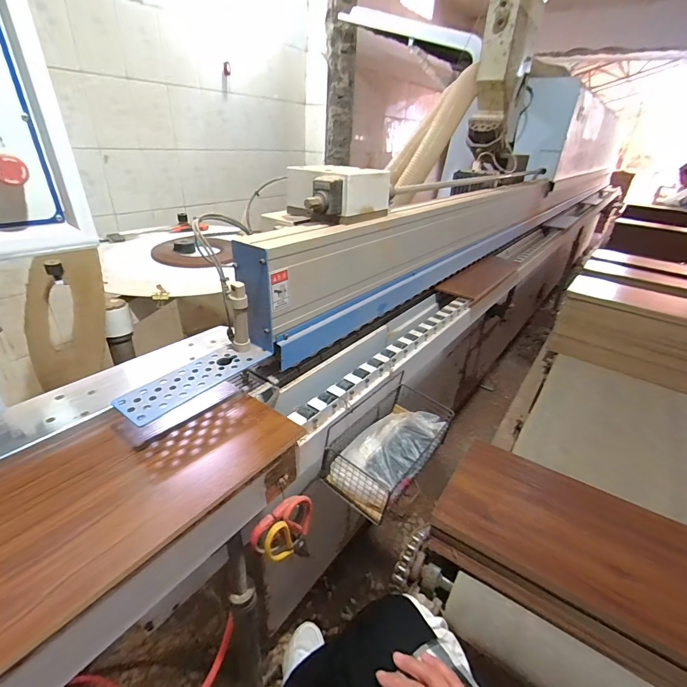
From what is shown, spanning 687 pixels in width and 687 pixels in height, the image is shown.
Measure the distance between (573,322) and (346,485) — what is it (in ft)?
3.861

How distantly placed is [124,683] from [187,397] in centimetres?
104.3

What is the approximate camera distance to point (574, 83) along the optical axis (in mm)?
1690

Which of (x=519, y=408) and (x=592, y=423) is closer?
(x=592, y=423)

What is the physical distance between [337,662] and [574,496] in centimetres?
48.3

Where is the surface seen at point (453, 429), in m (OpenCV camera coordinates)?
(0.598, 0.465, 2.007)

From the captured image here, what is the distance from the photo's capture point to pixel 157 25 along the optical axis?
188.1 centimetres

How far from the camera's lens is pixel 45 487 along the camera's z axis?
0.453 m

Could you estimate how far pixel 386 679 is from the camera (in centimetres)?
44.5

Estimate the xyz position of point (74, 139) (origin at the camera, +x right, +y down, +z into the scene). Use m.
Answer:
(-1.370, -1.037, 1.888)

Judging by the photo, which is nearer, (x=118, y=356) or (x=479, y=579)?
(x=479, y=579)

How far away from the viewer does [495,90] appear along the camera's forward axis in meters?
1.436

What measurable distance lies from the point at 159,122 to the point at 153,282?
5.014 ft

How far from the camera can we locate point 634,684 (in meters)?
0.498

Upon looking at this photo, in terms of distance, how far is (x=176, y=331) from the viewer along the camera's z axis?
2488 millimetres

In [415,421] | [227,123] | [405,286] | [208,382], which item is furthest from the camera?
[227,123]

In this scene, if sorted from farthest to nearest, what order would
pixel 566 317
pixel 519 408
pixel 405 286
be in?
pixel 566 317, pixel 519 408, pixel 405 286

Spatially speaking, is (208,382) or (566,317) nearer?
(208,382)

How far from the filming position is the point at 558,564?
0.556 meters

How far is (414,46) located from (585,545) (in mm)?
2721

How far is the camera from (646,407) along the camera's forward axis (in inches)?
41.57

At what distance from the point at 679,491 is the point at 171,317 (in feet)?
8.338

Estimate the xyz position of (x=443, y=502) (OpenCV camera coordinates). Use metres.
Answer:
(0.172, 0.276, 0.642)
